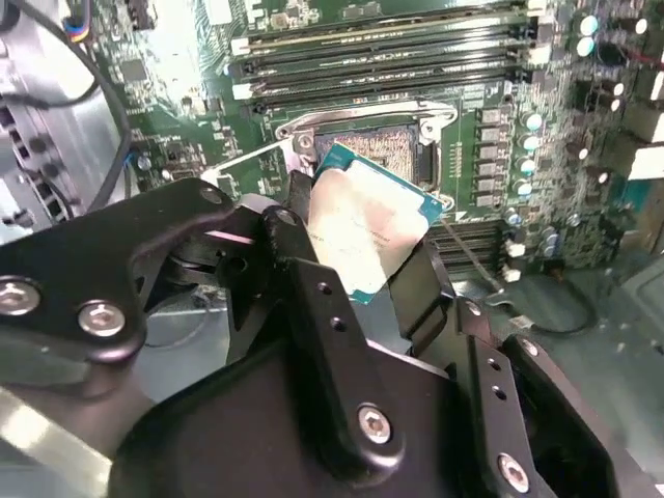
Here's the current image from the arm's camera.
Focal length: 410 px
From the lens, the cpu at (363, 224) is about 5.6in away.
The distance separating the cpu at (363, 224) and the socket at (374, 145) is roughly 4.3in.
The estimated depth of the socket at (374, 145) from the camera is 9.4in.
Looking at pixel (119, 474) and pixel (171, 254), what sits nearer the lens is pixel (119, 474).
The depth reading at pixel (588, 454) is 3.4in.
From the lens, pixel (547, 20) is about 7.6in away.
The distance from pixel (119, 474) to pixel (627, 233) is 11.1in.
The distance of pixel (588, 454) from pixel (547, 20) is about 7.6in.
